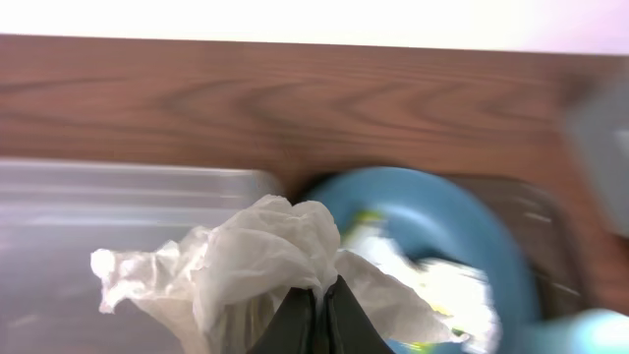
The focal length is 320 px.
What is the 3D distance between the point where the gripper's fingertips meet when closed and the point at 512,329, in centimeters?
23.5

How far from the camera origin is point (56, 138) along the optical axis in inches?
12.64

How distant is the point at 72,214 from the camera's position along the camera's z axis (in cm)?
28.5

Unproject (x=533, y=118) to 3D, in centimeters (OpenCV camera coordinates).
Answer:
(28.2, -7.8, 41.3)

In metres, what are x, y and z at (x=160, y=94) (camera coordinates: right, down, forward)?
(-0.178, -0.094, 0.361)

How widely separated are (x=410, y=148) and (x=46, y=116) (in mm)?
394

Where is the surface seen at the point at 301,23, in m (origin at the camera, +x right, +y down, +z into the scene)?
(-0.020, -0.193, 0.396)

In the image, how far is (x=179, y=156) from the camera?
328 mm

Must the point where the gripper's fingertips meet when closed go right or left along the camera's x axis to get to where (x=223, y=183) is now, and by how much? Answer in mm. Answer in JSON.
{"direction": "left", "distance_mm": 92}

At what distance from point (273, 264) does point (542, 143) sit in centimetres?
43.3

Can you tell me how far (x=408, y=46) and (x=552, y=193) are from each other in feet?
0.85

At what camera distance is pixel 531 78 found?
44.6cm

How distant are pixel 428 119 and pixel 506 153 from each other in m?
0.10

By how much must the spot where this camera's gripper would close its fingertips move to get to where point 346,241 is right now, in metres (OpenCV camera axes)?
(0.027, 0.023, 0.191)

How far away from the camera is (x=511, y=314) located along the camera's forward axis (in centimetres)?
25.4

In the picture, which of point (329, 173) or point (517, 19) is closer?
point (329, 173)

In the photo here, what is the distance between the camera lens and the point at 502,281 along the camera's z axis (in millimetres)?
268

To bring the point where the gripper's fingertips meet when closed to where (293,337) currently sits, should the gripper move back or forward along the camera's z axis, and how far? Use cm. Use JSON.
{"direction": "back", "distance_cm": 3.6}

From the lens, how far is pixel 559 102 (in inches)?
17.00

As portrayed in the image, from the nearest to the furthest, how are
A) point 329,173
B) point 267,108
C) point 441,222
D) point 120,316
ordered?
point 120,316, point 441,222, point 329,173, point 267,108

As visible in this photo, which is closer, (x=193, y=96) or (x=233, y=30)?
(x=193, y=96)

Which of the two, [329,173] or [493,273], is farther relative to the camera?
[329,173]

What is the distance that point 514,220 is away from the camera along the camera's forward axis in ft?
1.11

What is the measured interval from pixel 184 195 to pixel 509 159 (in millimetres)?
367

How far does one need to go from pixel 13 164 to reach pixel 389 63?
429 mm

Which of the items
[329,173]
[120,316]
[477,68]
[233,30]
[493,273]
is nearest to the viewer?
[120,316]

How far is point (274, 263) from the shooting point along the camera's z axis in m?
0.08
